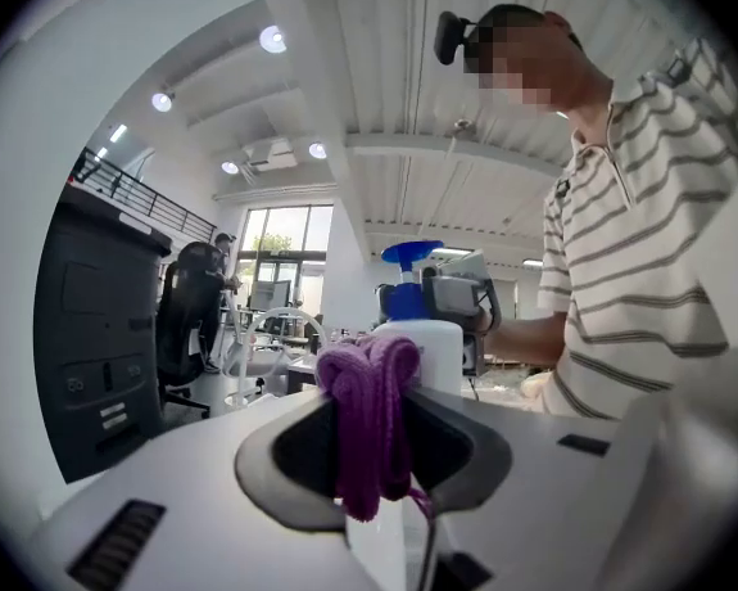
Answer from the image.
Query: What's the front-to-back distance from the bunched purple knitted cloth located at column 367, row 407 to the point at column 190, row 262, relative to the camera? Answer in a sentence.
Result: In this image, the point at column 190, row 262 is behind the bunched purple knitted cloth located at column 367, row 407 by roughly 75.0 centimetres.
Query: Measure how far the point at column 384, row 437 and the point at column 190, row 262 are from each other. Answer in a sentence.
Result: The segment joining the point at column 384, row 437 and the point at column 190, row 262 has a length of 125.7 centimetres.
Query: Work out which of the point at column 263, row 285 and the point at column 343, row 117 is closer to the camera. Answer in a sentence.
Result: In this photo, of the point at column 263, row 285 and the point at column 343, row 117, the one closer to the camera is the point at column 343, row 117.
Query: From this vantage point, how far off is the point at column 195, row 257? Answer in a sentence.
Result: From where the picture was taken, the point at column 195, row 257 is about 85.4 centimetres away.
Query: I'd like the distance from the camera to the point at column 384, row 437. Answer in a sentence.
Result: The camera's distance to the point at column 384, row 437 comes out to 7.4 centimetres.
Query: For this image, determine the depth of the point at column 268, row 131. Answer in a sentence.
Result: The camera is separated from the point at column 268, row 131 by 388.9 centimetres.
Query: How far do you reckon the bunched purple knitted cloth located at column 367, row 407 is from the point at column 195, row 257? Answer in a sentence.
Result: Between the bunched purple knitted cloth located at column 367, row 407 and the point at column 195, row 257, the distance is 126.5 centimetres.
